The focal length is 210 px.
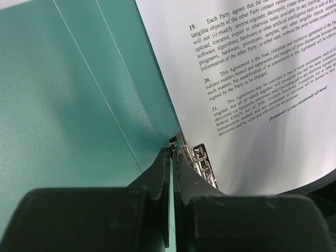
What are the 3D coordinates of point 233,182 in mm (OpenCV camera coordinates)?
(55, 49, 179)

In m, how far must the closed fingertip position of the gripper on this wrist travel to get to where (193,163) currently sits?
0.021

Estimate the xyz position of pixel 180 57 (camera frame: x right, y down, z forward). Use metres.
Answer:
(0.006, -0.045, 0.133)

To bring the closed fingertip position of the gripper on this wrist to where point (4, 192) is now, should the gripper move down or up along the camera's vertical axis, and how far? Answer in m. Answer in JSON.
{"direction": "down", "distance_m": 0.022}

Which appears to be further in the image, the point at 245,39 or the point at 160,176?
the point at 245,39

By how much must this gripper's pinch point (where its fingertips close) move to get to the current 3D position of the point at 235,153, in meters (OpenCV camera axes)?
(0.052, 0.003, 0.019)

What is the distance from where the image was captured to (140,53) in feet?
0.413

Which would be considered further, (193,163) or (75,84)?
(193,163)

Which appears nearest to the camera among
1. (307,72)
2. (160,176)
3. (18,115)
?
(160,176)

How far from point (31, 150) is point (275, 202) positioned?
0.137 metres

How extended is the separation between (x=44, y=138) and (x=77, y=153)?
21 millimetres

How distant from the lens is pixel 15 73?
0.360ft

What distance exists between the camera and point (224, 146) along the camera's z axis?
162 mm

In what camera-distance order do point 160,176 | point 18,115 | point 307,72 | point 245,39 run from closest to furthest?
point 160,176, point 18,115, point 245,39, point 307,72

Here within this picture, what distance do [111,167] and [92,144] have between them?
0.87 inches

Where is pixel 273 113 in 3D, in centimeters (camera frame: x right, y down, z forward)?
(8.6, -1.1, 17.0)

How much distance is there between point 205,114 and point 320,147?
0.141 metres

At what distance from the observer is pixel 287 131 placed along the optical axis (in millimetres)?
182

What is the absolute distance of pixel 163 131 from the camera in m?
0.146

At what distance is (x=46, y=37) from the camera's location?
10.9cm

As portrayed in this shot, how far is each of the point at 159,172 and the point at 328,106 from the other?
0.604ft

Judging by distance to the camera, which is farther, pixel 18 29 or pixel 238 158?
pixel 238 158

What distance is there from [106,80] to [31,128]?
0.052 m

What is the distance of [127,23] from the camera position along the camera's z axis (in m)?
0.119

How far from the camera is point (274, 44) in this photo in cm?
15.3

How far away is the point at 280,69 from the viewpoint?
16.2cm

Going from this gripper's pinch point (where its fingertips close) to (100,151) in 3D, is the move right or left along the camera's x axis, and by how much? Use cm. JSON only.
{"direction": "left", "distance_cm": 4.8}
